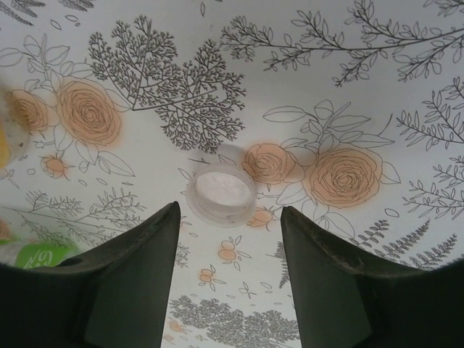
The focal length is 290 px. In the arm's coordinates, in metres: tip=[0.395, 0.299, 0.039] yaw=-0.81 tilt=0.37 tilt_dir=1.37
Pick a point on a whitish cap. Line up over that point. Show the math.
Whitish cap: at (221, 194)
Where the gripper would land: (239, 184)
Error right in the image ~ -0.011 m
Error up in the image ~ -0.009 m
Image right, in the arm's axes = (cos(yaw), sin(yaw)) = (cos(-0.81), sin(-0.81)) = (0.689, -0.724)
Image up, in the arm's axes = (-sin(yaw), cos(yaw)) = (0.724, 0.689)
Move = error right * image right + error up * image up = -0.011 * (0.689, -0.724) + (-0.009) * (0.724, 0.689) = (-0.014, 0.002) m
Goal = tip + move = (0.395, 0.299) + (-0.014, 0.002) = (0.381, 0.301) m
Length of the move = sqrt((-0.014)**2 + 0.002**2) = 0.014 m
Lined up already (within 0.02 m)? 0.014 < 0.02, so yes
